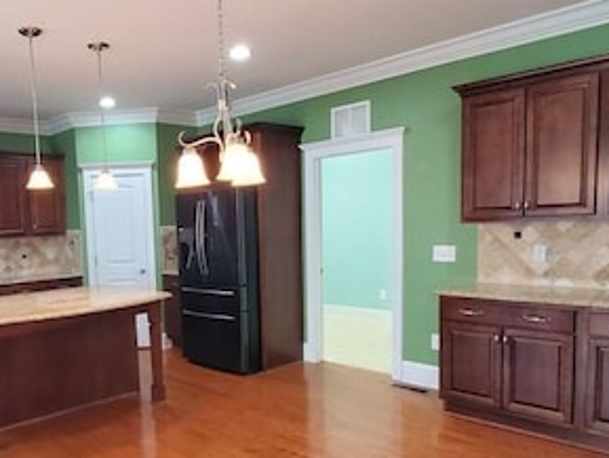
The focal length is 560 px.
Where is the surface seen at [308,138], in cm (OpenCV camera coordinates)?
(-3, -86, 570)

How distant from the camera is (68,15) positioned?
10.8 feet

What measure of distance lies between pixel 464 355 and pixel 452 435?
582 mm

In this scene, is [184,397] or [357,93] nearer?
[184,397]

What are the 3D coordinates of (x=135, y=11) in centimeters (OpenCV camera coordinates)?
(-105, -130, 338)

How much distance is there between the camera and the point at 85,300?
3.90 m

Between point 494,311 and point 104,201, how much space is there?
4.13 metres

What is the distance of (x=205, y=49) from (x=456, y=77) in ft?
6.39

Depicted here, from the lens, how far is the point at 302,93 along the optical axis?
18.6 ft

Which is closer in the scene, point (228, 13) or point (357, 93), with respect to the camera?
point (228, 13)

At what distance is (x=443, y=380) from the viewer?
427cm

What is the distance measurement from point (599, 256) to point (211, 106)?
157 inches

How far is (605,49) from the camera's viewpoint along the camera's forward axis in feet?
13.9

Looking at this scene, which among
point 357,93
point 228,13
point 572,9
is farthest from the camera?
point 357,93

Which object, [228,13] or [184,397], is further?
[184,397]

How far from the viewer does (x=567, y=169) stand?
4063mm

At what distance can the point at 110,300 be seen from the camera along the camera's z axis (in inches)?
154

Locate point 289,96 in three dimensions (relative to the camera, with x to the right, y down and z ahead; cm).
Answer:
(-22, -129, 578)

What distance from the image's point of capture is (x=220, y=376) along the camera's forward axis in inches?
202

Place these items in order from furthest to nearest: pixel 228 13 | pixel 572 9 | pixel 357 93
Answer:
1. pixel 357 93
2. pixel 572 9
3. pixel 228 13

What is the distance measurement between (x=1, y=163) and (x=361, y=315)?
5.20 m

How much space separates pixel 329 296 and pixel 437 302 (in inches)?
162

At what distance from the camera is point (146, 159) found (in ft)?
20.2
